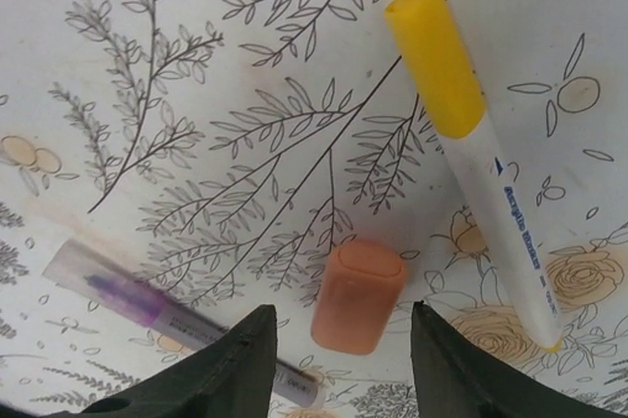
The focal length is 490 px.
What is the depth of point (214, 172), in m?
0.137
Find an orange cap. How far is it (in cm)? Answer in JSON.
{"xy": [360, 297], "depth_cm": 14.2}
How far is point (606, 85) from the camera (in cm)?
10.9
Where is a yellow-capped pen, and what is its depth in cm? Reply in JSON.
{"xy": [485, 176], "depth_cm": 11.7}
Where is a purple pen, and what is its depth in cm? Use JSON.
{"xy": [181, 314], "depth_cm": 18.0}
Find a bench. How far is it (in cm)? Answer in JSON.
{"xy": [140, 66], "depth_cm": 11.6}
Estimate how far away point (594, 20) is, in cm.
9.9
